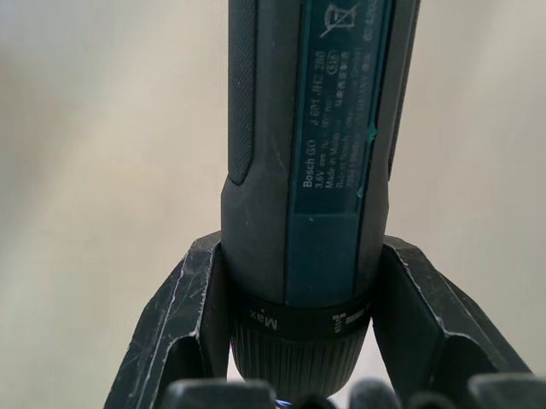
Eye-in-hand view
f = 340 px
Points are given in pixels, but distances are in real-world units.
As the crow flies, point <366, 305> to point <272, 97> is 4.9 centimeters.
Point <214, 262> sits 7.2 centimeters from the camera.
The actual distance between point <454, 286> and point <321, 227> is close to 2.9 centimeters.
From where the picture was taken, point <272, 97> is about 5.7 centimeters away.
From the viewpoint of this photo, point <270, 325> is 7.2 centimeters away.
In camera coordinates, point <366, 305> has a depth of 7.5 centimeters.
